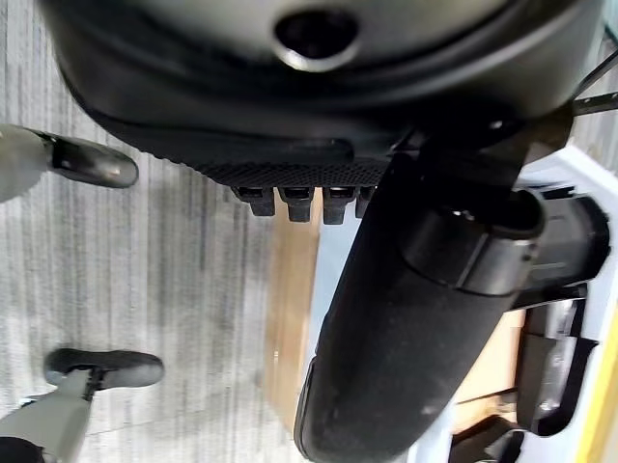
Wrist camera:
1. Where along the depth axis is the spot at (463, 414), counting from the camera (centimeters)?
43.5 centimetres
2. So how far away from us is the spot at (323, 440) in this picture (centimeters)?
9.3 centimetres
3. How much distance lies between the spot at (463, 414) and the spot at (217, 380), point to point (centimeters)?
50.6 centimetres
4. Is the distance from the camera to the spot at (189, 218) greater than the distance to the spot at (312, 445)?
yes
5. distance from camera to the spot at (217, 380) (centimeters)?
66.4 centimetres
